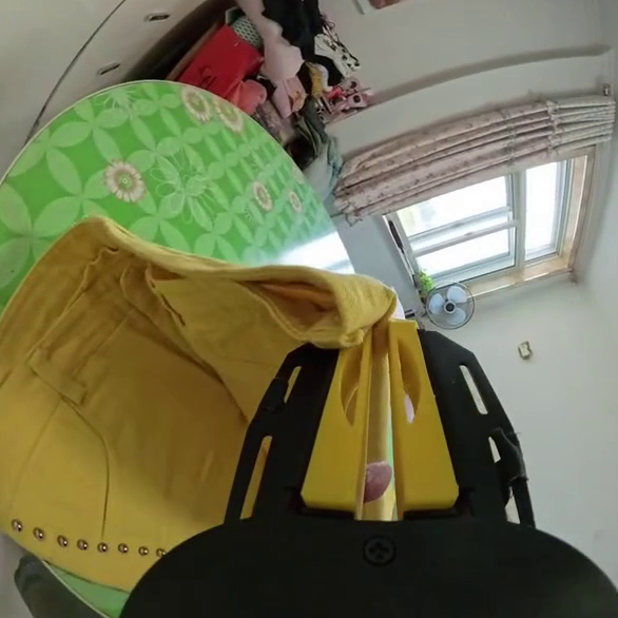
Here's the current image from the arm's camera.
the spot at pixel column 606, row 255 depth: 2.05 m
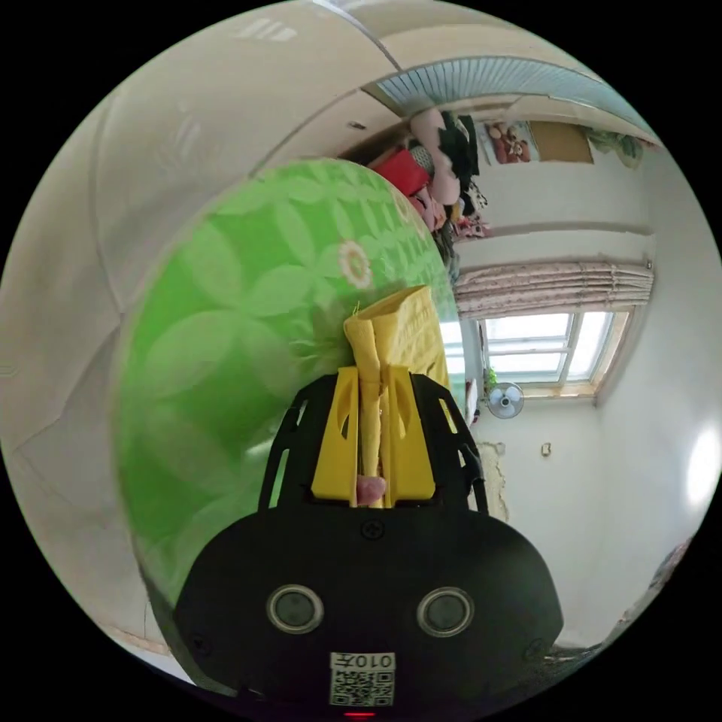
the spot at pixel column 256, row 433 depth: 0.12 m
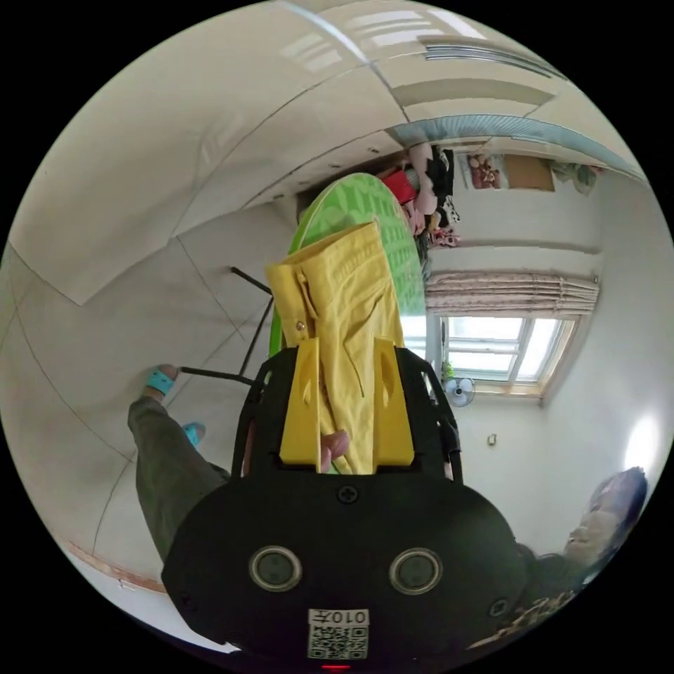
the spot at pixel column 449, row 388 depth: 2.80 m
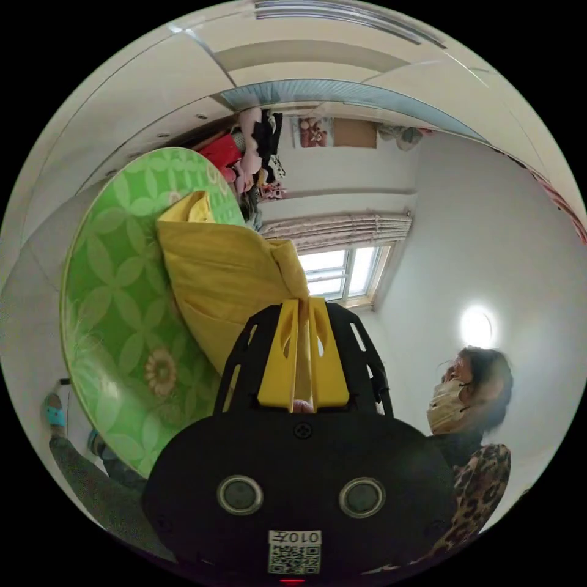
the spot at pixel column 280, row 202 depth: 2.00 m
